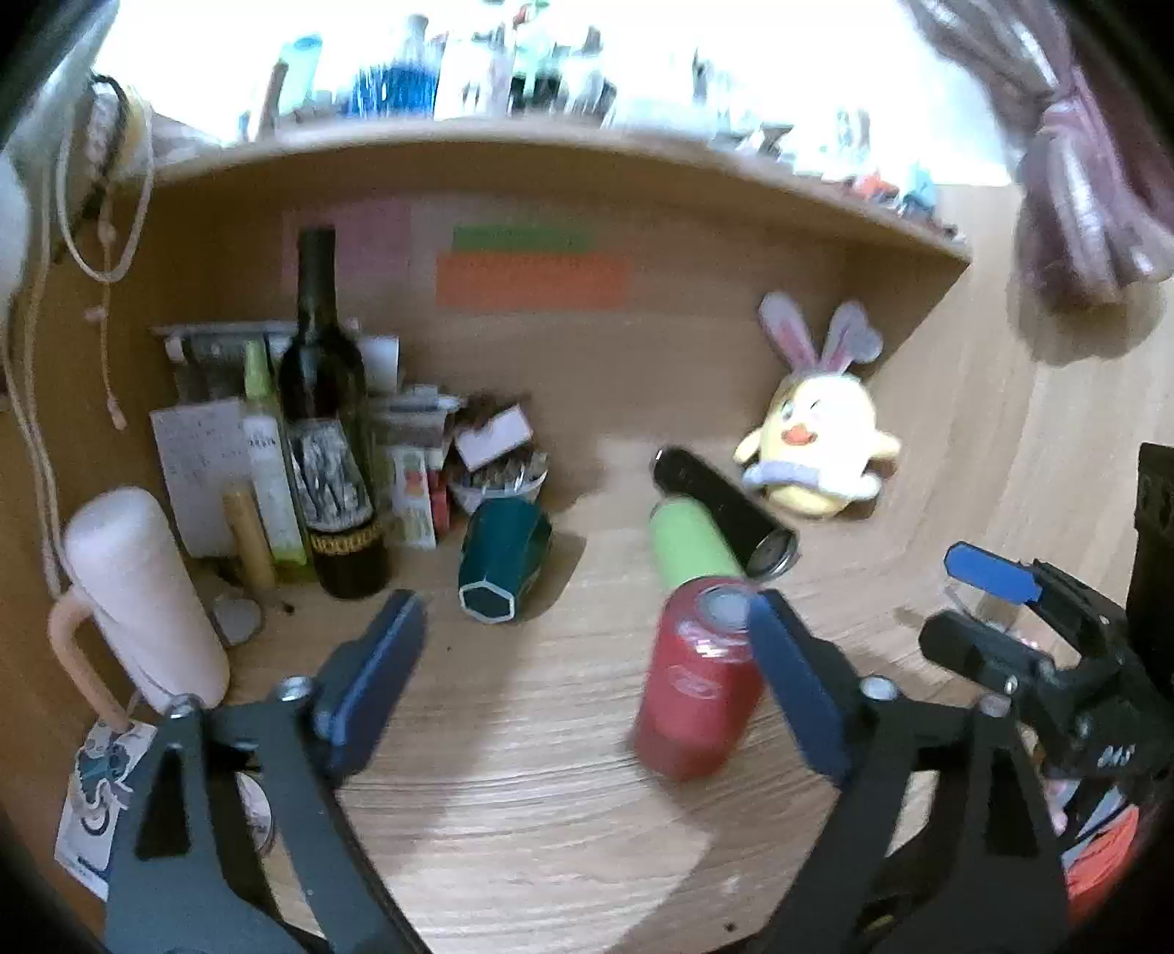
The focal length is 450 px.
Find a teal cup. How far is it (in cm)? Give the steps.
Location: (507, 538)
Endpoints: (474, 617), (524, 499)
Size in pixels = √((524 - 474)² + (617 - 499)²) = 128 px
True size ≈ 10.5 cm
Distance from the camera = focal length × true size / size in pixels = 450 × 10.5 / 128 = 36.9 cm
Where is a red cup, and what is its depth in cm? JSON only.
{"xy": [703, 690], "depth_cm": 17.1}
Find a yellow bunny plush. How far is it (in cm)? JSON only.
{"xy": [817, 439], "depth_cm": 46.7}
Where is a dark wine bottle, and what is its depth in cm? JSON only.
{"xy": [320, 376], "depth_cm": 26.6}
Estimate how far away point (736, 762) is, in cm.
23.0
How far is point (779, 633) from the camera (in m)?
0.09
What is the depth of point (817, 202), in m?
0.28
